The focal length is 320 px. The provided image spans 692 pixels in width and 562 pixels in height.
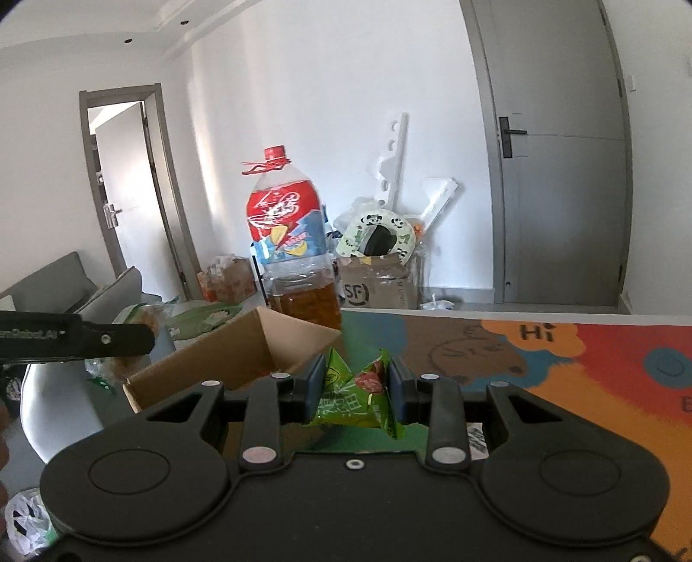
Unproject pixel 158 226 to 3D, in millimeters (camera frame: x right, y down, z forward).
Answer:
(-1813, -535, 2526)

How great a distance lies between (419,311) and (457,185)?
1.421 metres

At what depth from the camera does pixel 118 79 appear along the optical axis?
1.663 metres

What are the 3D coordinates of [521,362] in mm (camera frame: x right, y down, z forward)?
(213, 100, 368)

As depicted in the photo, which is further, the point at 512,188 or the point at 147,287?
the point at 147,287

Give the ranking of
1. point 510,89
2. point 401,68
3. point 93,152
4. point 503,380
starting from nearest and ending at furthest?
point 503,380 < point 510,89 < point 401,68 < point 93,152

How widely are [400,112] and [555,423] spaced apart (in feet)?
6.291

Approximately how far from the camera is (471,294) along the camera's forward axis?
196.9 cm

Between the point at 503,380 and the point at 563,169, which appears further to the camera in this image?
the point at 563,169

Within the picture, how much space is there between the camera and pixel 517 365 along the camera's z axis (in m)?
0.364

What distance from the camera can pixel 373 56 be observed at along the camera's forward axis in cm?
156.2

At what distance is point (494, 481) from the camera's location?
4.6 centimetres

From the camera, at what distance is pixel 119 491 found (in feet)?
0.118

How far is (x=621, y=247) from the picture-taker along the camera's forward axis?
1422 millimetres

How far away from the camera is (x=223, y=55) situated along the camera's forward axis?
189.5 cm

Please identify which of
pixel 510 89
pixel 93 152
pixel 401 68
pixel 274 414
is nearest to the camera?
pixel 274 414

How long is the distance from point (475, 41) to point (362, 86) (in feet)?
2.394

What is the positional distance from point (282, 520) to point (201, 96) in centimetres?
294.5

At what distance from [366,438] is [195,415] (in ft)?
0.911

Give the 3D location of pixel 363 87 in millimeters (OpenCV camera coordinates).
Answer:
(43, -1180, 1675)

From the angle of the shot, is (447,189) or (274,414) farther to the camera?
(447,189)

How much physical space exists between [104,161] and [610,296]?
4.341m

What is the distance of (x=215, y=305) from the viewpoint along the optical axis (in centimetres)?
254.3
